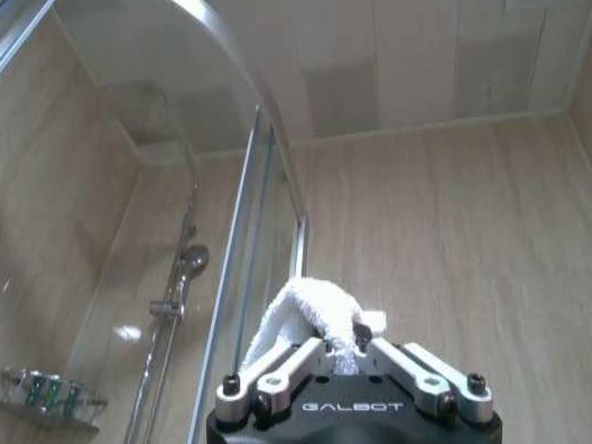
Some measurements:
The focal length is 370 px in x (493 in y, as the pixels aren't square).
Q: In terms of distance to the camera, which is greater: the spot at pixel (144, 266) or the spot at pixel (459, 333)? Answer in a sentence.
A: Between the spot at pixel (459, 333) and the spot at pixel (144, 266), the one that lies farther from the camera is the spot at pixel (144, 266).
Q: In terms of distance to the camera, which is greater: the spot at pixel (212, 199) or the spot at pixel (288, 192)? Answer in a sentence.
A: Between the spot at pixel (288, 192) and the spot at pixel (212, 199), the one that lies farther from the camera is the spot at pixel (212, 199).
Q: In terms of distance to the camera, which is greater: the spot at pixel (105, 108) or the spot at pixel (508, 347)? Answer in a sentence.
A: Between the spot at pixel (508, 347) and the spot at pixel (105, 108), the one that lies farther from the camera is the spot at pixel (105, 108).
